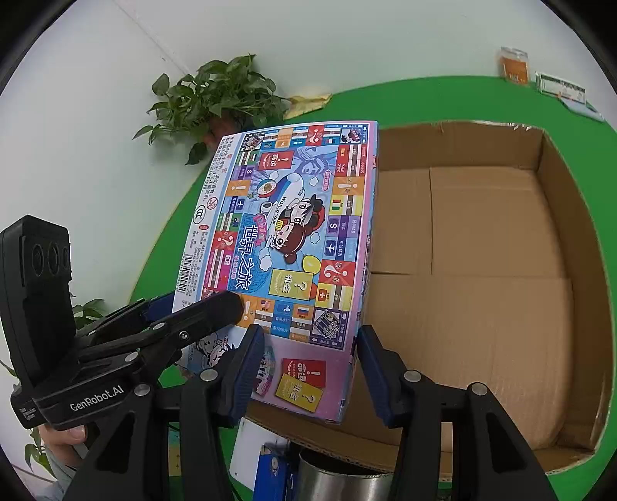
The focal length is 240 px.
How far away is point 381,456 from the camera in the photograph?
16.2cm

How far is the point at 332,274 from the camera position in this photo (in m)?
0.125

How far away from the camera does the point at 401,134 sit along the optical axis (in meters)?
0.276

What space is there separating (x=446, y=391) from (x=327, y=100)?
799mm

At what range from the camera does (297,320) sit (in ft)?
0.415

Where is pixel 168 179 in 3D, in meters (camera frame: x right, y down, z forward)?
(-0.503, -0.308, 0.709)

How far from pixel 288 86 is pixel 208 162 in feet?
1.408

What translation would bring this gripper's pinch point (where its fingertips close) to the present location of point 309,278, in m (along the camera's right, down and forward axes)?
(0.000, -0.029, 0.000)

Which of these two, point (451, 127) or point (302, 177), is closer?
point (302, 177)

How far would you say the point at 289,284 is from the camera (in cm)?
13.2

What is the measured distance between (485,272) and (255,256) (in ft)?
0.818

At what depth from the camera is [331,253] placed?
5.03 inches

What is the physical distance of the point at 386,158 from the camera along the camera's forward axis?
0.322 metres

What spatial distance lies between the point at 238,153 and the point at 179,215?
643 millimetres

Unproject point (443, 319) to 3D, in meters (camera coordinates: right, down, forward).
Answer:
(0.149, 0.061, 0.224)

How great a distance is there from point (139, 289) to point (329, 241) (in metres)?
0.762

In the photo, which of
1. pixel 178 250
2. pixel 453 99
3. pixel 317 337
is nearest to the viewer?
pixel 317 337

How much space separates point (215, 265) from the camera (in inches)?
5.94

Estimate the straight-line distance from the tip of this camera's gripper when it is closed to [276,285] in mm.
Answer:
31

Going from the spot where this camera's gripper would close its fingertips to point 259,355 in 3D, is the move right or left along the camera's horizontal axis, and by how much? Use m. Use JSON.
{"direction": "left", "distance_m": 0.024}

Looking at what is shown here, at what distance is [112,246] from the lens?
57.3cm

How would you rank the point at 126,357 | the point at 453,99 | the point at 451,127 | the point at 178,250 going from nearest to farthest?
the point at 126,357
the point at 451,127
the point at 453,99
the point at 178,250

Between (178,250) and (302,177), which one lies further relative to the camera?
(178,250)

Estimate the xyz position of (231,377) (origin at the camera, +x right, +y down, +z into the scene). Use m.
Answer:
(-0.027, 0.040, 0.074)

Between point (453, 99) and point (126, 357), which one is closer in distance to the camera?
point (126, 357)

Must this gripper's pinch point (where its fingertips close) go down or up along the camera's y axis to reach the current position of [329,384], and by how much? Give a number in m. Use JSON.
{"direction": "down", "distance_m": 0.027}

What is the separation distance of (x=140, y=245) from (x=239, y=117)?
558 mm
